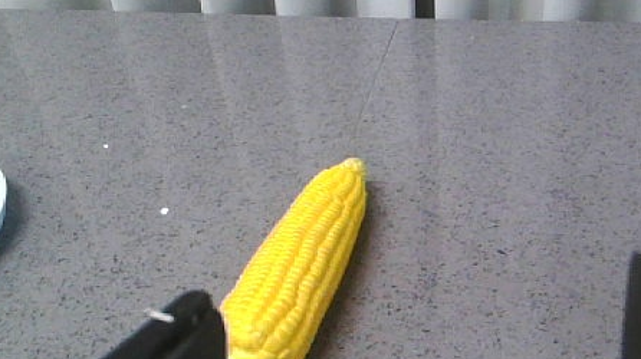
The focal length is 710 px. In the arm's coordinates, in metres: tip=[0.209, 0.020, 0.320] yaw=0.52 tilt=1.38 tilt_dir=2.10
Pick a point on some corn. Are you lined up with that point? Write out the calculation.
Corn: pixel (273, 309)
Spot straight below the gripper: below the picture
Offset right in the picture ≈ -0.084 m
Offset up in the picture ≈ 0.169 m
Picture right, in the arm's axes = (cos(yaw), sin(yaw)) = (cos(0.52), sin(0.52)) = (0.868, 0.497)
Picture up, in the arm's axes = (-sin(yaw), cos(yaw)) = (-0.497, 0.868)
Move = offset right × picture right + offset up × picture up = -0.084 × (0.868, 0.497) + 0.169 × (-0.497, 0.868) = (-0.157, 0.105) m
Target = tip + move = (0.209, 0.020) + (-0.157, 0.105) = (0.052, 0.125) m
Length of the move = √((-0.157)² + 0.105²) = 0.189 m
Lined up (within 0.02 m)? 0.189 ≥ 0.02, so no
